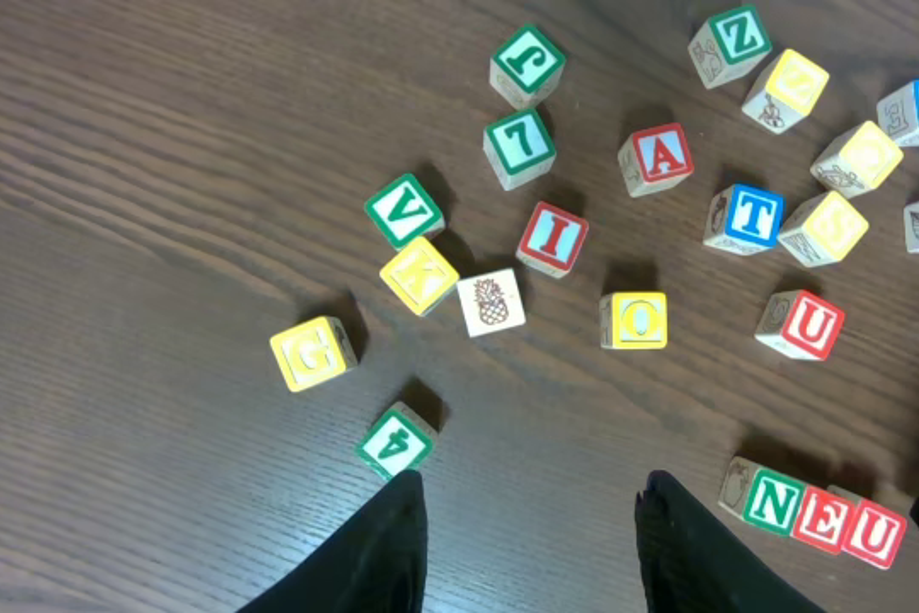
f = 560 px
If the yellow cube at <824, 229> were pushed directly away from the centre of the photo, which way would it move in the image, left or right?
Right
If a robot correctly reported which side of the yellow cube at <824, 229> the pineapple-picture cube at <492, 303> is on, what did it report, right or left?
Left
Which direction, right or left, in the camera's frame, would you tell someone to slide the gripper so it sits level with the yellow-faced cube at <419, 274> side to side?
Left
